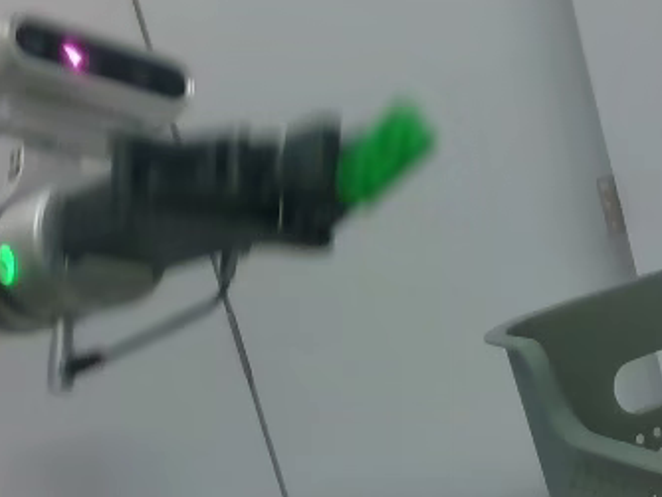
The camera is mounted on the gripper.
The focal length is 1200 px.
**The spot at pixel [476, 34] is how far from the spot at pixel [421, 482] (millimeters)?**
327 mm

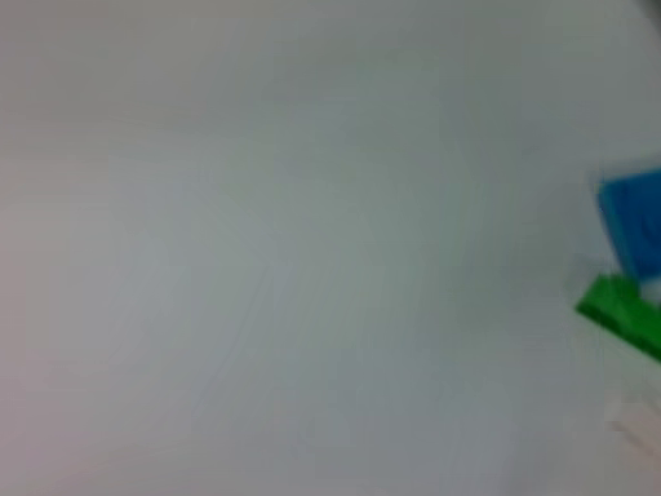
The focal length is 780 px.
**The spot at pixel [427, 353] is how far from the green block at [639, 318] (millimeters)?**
62 mm

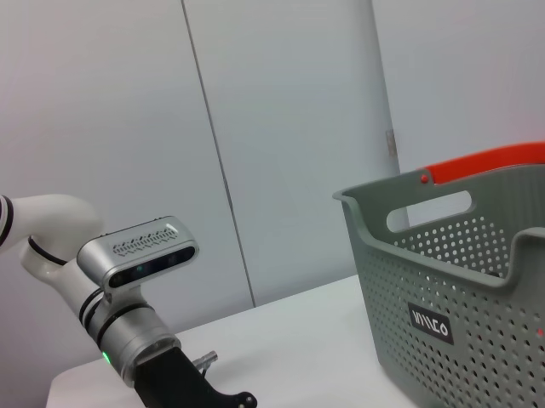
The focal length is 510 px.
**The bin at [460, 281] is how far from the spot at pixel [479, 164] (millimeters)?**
291 mm

